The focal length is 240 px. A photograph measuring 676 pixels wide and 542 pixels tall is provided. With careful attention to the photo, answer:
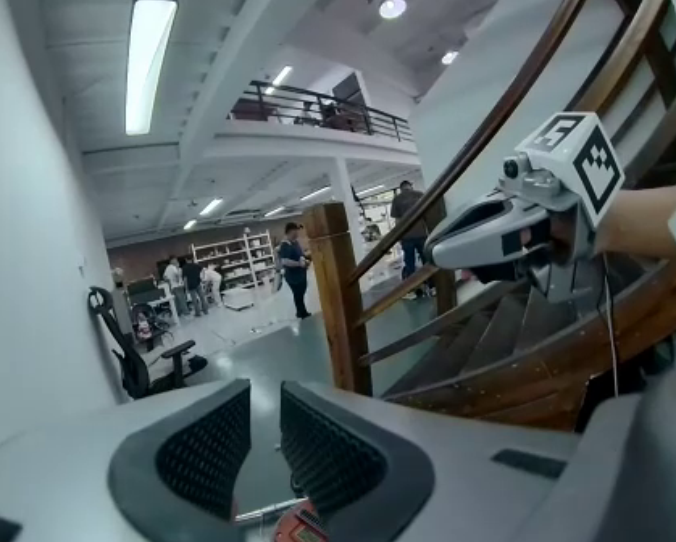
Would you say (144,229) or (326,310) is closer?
(326,310)

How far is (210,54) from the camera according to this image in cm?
117.3

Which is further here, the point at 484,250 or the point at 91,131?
the point at 91,131

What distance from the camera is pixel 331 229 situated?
1.109 meters

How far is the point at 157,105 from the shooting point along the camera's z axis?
4.639 ft

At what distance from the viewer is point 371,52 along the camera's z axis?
14.571 feet

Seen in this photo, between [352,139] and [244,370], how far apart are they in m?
3.990

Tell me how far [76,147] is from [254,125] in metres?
2.040

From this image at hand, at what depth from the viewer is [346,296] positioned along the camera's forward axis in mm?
1177

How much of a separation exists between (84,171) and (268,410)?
2.862 metres

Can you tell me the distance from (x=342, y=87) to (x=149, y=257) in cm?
627.2

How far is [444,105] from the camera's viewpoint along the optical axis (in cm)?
184.6

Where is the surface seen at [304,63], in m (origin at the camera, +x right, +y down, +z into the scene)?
(-0.442, -4.276, 4.111)

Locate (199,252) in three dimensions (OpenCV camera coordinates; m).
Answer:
(-3.132, -0.431, 4.918)

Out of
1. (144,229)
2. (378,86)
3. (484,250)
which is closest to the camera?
(484,250)

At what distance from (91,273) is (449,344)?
105.72 inches

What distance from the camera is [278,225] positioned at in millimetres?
5971

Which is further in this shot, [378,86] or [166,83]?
[378,86]

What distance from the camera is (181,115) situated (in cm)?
170.9

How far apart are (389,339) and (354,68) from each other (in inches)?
229.89

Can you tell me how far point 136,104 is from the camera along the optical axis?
0.942 m

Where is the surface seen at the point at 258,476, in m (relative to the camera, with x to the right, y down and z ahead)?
(-0.344, 1.090, 1.010)

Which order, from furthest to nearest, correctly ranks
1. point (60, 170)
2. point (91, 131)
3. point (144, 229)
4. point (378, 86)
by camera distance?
point (378, 86) > point (144, 229) > point (91, 131) > point (60, 170)
